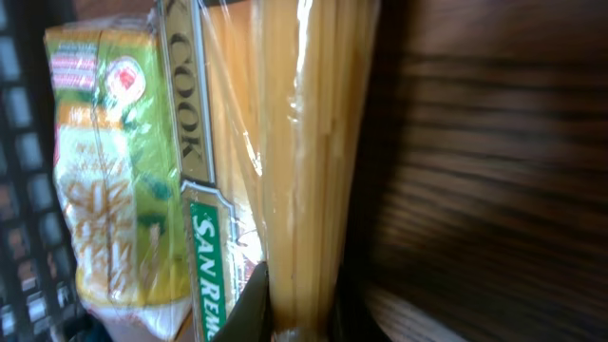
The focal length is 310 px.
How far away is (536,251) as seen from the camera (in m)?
0.068

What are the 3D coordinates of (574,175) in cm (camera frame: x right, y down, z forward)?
(5.5, 0.1, 6.1)

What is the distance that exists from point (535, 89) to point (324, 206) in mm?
50

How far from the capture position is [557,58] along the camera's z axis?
5.9 cm

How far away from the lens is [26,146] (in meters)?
0.258

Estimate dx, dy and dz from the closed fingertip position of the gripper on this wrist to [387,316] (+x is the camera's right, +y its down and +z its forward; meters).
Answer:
(0.028, 0.013, 0.005)

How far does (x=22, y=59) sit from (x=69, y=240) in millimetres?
166

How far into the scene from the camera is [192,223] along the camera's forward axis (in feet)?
0.353

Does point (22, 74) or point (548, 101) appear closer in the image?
point (548, 101)

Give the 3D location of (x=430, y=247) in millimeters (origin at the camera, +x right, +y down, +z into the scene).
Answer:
(36, 22, 85)

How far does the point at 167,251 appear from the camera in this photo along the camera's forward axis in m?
0.127

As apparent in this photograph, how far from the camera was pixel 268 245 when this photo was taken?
3.00 inches

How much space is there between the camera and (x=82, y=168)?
0.381 feet

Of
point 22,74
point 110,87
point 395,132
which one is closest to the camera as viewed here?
point 395,132

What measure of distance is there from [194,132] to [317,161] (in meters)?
0.048

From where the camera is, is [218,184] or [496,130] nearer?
[496,130]

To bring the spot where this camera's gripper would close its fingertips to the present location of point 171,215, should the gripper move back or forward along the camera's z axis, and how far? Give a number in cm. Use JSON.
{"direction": "forward", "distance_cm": 3.1}

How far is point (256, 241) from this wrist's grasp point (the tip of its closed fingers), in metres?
0.018

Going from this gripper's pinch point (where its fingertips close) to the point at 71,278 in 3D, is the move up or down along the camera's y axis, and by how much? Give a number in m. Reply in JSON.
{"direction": "down", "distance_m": 0.074}

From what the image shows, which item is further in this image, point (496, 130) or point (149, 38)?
point (149, 38)

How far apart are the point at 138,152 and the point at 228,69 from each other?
58mm

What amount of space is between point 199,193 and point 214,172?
1.1cm

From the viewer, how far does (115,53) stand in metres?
0.106

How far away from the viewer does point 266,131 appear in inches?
2.74

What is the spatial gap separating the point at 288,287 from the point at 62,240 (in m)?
0.315

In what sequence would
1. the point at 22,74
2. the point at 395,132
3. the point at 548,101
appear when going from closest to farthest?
the point at 548,101
the point at 395,132
the point at 22,74

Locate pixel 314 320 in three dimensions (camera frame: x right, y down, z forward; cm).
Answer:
(0.3, 3.7, 7.6)
